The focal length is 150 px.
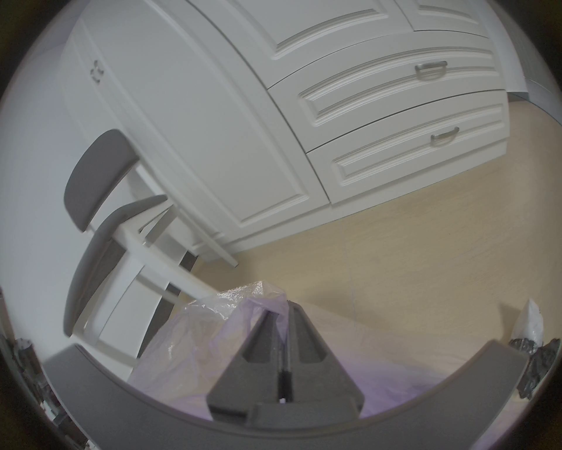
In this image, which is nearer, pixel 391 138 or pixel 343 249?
pixel 391 138

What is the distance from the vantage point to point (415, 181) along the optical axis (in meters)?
0.365

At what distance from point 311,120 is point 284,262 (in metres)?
0.439

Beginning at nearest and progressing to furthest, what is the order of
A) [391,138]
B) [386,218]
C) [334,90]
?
[334,90] → [391,138] → [386,218]

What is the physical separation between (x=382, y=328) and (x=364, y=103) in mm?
482

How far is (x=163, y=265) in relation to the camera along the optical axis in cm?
20.2

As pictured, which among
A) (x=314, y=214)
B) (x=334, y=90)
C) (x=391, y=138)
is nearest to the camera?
(x=334, y=90)

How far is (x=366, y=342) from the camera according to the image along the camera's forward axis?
0.228 meters

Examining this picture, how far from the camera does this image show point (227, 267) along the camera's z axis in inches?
27.97

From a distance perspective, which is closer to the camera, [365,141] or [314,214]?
[365,141]

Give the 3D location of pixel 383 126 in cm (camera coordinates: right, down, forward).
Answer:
(24.6, -24.0, 28.2)

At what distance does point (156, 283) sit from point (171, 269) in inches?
31.56

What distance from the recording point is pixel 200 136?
1.183 ft

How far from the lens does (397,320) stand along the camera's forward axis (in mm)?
227

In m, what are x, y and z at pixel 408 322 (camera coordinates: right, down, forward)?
(0.251, 0.190, 0.211)

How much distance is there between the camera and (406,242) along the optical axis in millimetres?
321

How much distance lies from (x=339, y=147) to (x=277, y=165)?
172 millimetres

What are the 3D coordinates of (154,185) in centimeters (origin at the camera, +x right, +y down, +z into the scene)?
(-44.4, -14.2, 42.7)

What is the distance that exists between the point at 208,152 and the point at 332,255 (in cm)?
47.9

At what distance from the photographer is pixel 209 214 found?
1.870ft

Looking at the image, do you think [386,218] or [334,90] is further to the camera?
[386,218]

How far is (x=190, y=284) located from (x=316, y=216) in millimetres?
431

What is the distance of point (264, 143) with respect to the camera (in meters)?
0.363
